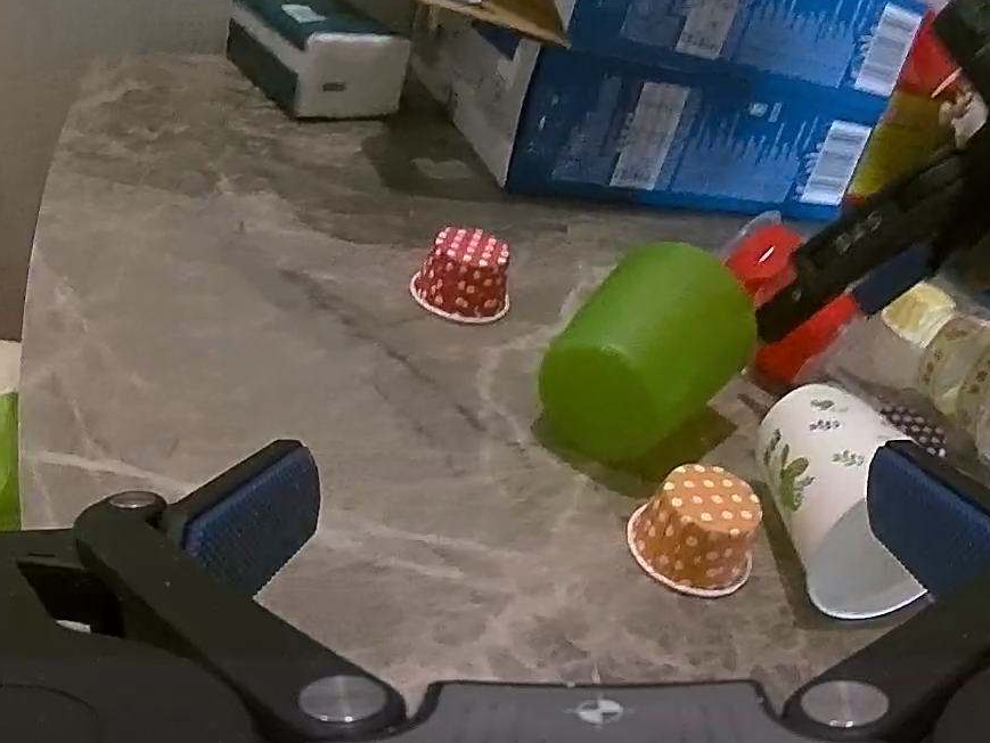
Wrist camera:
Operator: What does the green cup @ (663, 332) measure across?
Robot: 6.2 cm
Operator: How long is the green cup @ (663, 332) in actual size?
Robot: 10.3 cm
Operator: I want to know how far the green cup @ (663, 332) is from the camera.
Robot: 33.5 cm
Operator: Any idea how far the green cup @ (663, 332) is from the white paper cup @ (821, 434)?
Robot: 7.4 cm
